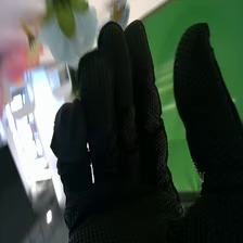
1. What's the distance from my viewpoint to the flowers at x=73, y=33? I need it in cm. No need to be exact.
10 centimeters.
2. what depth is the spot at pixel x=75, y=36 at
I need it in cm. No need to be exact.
10 centimeters.
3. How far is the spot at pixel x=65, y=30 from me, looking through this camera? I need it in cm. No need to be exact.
10 centimeters.
